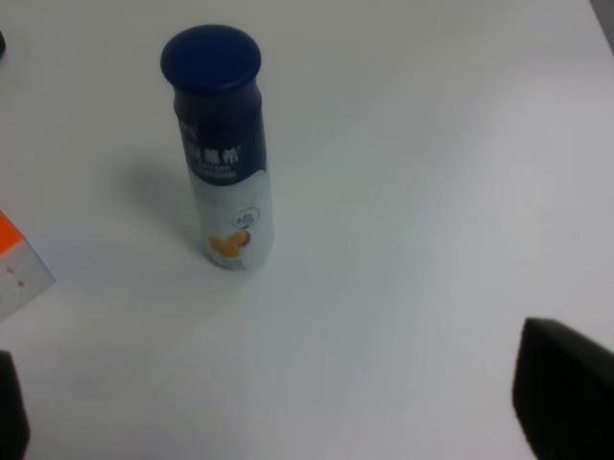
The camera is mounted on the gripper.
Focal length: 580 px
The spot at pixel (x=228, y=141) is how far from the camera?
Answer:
The spot at pixel (x=228, y=141) sits about 29.5 centimetres away.
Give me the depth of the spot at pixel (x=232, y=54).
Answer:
That's 27.5 centimetres.
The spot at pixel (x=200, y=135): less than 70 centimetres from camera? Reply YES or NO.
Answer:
YES
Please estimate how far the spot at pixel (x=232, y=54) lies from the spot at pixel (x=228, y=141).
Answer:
~4.3 centimetres
